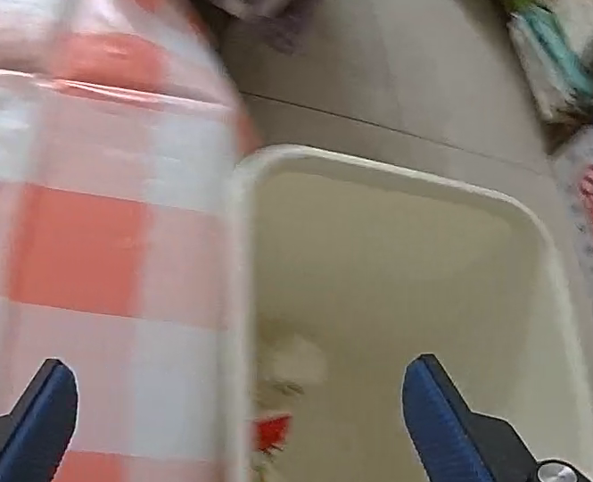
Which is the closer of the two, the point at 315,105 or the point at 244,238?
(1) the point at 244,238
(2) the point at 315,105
1
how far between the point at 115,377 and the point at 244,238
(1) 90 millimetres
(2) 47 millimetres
1
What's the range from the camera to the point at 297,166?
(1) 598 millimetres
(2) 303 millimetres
2
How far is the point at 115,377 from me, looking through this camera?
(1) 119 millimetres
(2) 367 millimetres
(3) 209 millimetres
3
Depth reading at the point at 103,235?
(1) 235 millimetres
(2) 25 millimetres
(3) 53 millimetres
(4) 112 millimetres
1
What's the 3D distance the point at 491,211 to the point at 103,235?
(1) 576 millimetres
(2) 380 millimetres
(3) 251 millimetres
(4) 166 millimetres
3
